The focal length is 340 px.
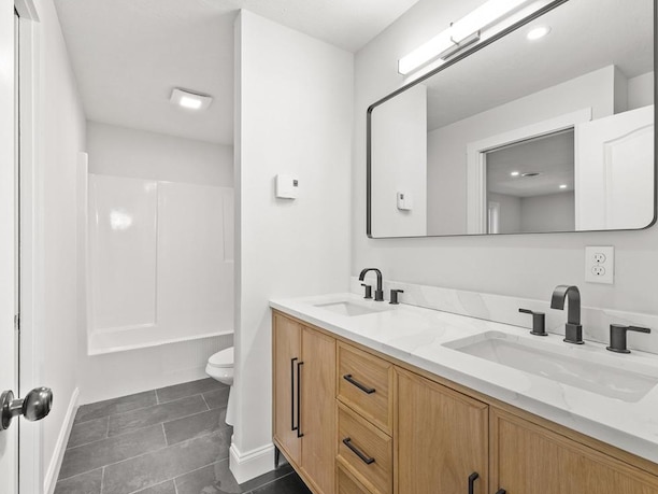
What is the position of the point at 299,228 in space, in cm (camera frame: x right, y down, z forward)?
(-17, -10, 193)

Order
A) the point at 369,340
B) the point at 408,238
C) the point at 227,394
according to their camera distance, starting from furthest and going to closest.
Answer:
the point at 227,394
the point at 408,238
the point at 369,340

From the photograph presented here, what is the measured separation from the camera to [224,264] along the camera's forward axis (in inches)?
137

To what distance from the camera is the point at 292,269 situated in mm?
1909

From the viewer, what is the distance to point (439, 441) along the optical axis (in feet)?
2.88

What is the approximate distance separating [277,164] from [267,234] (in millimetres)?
388

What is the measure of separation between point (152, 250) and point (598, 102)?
10.9 ft

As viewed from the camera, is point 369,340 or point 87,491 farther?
point 87,491

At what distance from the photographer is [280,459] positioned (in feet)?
6.07

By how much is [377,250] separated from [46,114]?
171 cm

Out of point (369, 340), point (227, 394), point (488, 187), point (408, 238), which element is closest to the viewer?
point (369, 340)

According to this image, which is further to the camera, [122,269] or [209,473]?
[122,269]

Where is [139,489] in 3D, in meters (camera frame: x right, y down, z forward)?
(-0.93, 1.18, 1.66)

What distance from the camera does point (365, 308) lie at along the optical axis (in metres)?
1.80

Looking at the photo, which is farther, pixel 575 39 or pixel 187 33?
pixel 187 33

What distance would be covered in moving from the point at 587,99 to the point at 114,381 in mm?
3450

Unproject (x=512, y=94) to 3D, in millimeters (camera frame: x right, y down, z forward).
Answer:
(723, -601, 1331)

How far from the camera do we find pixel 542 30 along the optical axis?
123 centimetres

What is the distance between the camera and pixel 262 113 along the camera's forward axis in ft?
5.95

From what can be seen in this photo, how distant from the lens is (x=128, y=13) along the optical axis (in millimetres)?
1777

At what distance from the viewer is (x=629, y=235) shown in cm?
101

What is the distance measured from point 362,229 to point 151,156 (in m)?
2.55

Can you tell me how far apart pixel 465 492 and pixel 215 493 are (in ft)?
4.37
